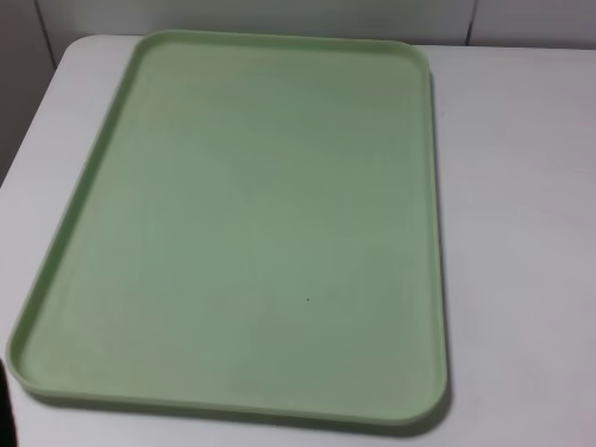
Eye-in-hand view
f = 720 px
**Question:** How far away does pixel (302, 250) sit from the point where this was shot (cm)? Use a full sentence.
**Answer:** The distance from the camera to pixel (302, 250) comes out to 51.0 centimetres.

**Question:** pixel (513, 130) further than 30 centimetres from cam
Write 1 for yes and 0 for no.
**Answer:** 1

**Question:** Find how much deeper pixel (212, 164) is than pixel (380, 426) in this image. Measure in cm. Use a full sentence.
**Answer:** Seen from the camera, pixel (212, 164) lies further off than pixel (380, 426) by about 14.6 centimetres.

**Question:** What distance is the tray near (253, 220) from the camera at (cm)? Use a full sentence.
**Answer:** The distance between the lens and the tray near (253, 220) is 52.8 centimetres.

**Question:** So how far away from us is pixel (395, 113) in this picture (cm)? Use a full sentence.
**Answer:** The camera is separated from pixel (395, 113) by 61.2 centimetres.

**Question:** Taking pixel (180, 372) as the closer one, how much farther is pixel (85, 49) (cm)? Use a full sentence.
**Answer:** Subtracting the depth of pixel (180, 372) from that of pixel (85, 49) gives 23.3 centimetres.

